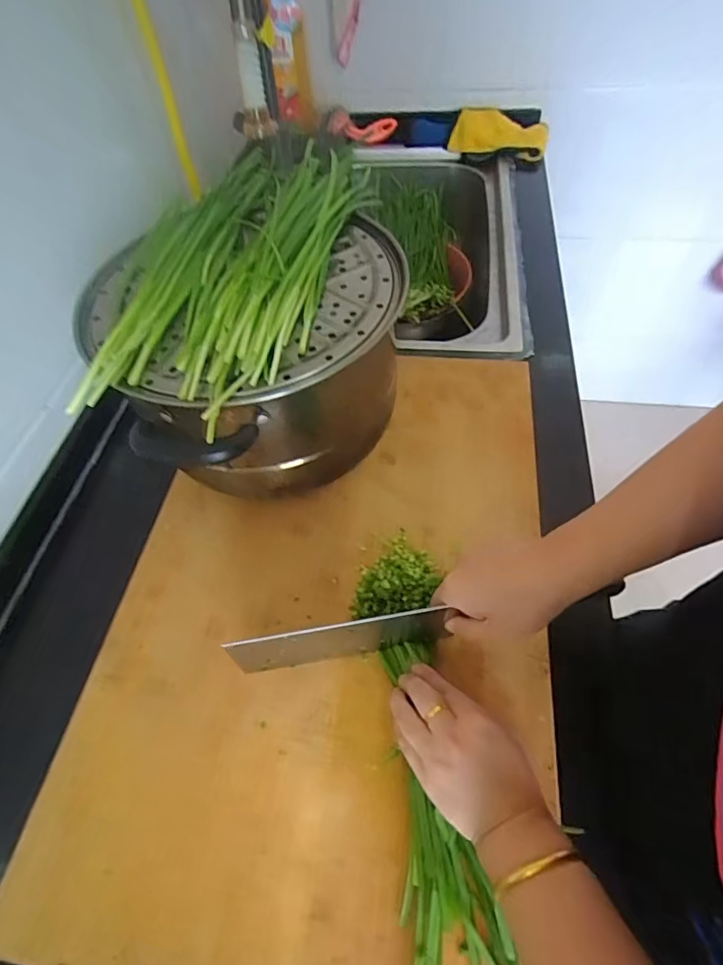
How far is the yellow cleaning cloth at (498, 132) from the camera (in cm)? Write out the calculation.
Edge pixels: (452, 129), (548, 139)
Actual size ≈ 19.0 cm
Size in the image = sqrt((548 - 452)^2 + (139 - 129)^2) = 97 px
Focal length ≈ 480 px
Distance from the camera = focal length * actual size / size in the image = 480 * 19.0 / 97 = 94.0 cm
